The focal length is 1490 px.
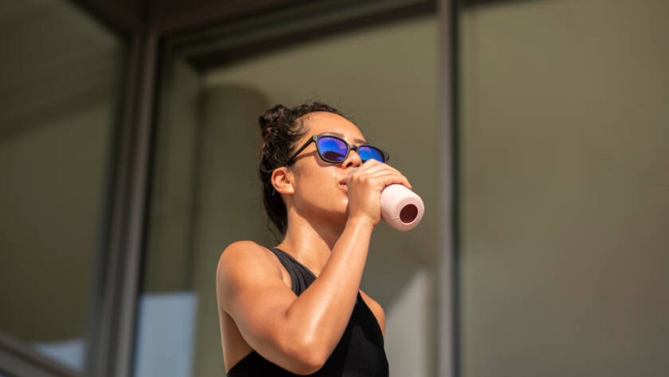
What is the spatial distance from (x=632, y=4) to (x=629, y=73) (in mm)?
285

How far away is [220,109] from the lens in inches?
262

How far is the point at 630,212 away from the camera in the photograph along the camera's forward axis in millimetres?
4844

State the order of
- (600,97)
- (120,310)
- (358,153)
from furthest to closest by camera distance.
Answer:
(120,310), (600,97), (358,153)

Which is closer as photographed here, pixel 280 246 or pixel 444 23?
pixel 280 246

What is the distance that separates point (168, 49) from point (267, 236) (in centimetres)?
191

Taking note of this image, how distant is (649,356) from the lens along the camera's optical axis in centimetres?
451

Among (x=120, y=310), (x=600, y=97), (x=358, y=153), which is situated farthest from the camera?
(x=120, y=310)

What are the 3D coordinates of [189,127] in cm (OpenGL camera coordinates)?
(-66, 28, -680)

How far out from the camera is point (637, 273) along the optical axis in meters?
4.70

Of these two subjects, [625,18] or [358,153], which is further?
[625,18]

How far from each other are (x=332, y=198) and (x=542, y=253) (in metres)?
2.35

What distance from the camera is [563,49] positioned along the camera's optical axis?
17.6 ft

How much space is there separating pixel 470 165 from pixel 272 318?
10.9ft

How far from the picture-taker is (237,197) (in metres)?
6.29

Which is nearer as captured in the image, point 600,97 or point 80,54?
point 600,97

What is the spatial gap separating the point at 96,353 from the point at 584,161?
7.72ft

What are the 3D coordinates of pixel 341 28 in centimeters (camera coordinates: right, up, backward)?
(3, 68, -631)

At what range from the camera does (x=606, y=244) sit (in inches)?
191

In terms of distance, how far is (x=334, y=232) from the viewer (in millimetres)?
2887

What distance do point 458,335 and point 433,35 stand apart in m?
1.38

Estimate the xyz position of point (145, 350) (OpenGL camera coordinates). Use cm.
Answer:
(-80, -68, -629)

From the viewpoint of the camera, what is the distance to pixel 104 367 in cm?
624
